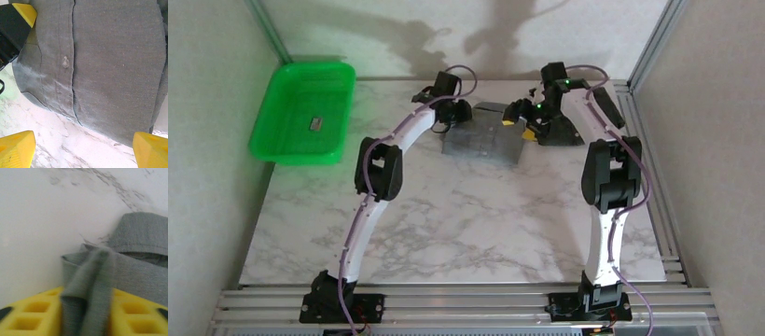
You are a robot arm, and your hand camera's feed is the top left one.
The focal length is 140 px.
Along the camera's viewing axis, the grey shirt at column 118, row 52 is 127 mm out.
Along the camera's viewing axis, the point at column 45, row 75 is 195 mm out.
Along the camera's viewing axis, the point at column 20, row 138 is 77 mm out.
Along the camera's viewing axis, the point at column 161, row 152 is 63 mm out.
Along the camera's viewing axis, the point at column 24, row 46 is 212 mm out.
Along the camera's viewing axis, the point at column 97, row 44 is 132 mm out.
